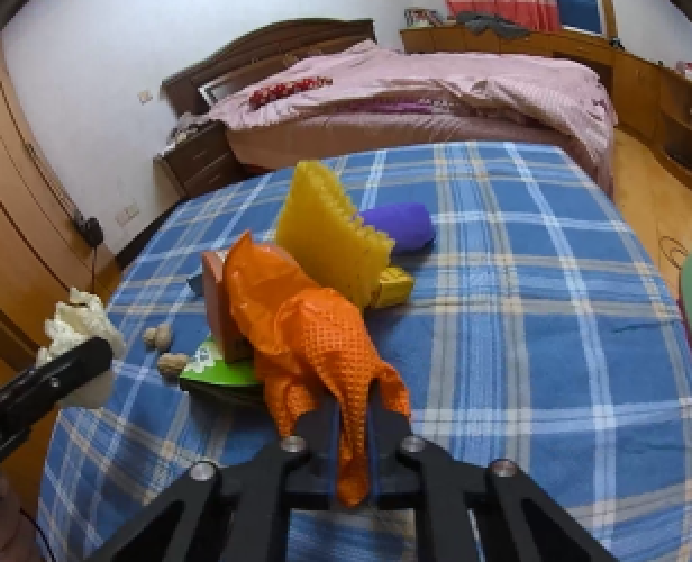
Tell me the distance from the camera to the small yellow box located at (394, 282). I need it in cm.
I'd say 15.7 centimetres.
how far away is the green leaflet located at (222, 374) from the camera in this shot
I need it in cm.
Approximately 13.4 centimetres.
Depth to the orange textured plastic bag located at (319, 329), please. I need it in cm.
The orange textured plastic bag located at (319, 329) sits about 10.9 centimetres away.
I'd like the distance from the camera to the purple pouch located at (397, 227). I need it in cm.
Somewhere near 17.3 centimetres.
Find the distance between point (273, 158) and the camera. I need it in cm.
It's 142.3 centimetres away.
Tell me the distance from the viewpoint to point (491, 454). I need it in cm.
Estimated at 10.0 centimetres.
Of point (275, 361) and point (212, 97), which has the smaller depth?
Point (275, 361) is nearer.
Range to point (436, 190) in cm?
Estimated at 24.9 centimetres.
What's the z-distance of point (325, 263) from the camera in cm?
Around 14.7 centimetres.
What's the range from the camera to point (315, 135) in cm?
Somewhere near 108.3 centimetres.
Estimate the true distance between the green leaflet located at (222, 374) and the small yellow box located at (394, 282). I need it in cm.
About 10.1 centimetres, straight-line.
